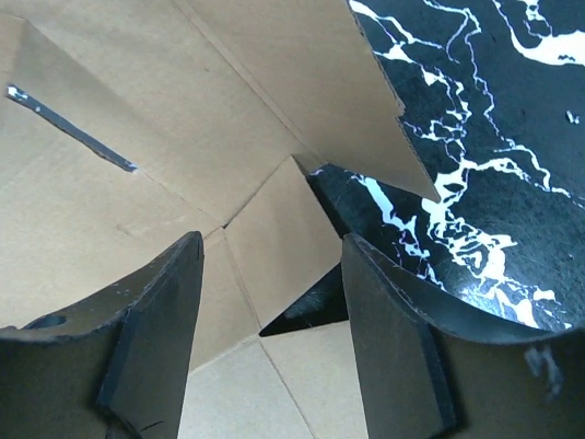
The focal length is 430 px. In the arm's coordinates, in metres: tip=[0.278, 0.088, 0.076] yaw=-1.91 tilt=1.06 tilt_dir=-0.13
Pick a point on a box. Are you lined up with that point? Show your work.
Box: pixel (200, 50)
Where the gripper would land if lowered vertically: (303, 247)
Offset right in the picture ≈ -0.021 m
Offset up in the picture ≈ 0.069 m
Picture right, in the arm's axes = (cos(yaw), sin(yaw)) = (cos(-1.91), sin(-1.91)) = (-0.333, -0.943)
Picture up, in the arm's axes = (-sin(yaw), cos(yaw)) = (0.943, -0.333)
Move = offset right × picture right + offset up × picture up = -0.021 × (-0.333, -0.943) + 0.069 × (0.943, -0.333) = (0.072, -0.003) m
Target = tip + move = (0.278, 0.088) + (0.072, -0.003) = (0.350, 0.085) m
Distance to move = √(0.072² + (-0.003)²) = 0.072 m
Lined up (within 0.02 m)? 0.072 ≥ 0.02, so no
